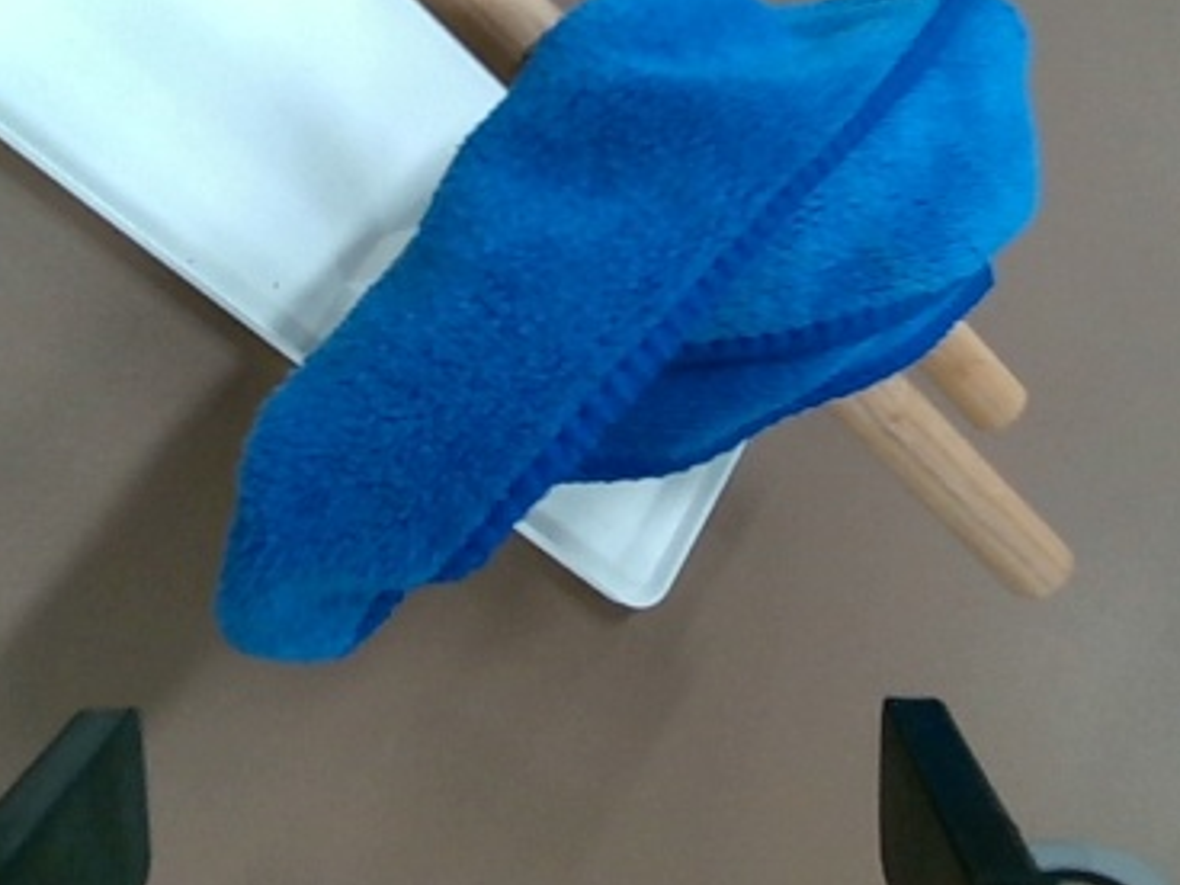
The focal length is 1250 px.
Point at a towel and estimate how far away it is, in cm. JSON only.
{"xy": [655, 274], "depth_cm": 17.0}
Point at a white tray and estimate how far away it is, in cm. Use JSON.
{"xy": [136, 49], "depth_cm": 28.7}
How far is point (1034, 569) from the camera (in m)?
0.25
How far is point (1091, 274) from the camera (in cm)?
46.7
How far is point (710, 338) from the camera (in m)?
0.19
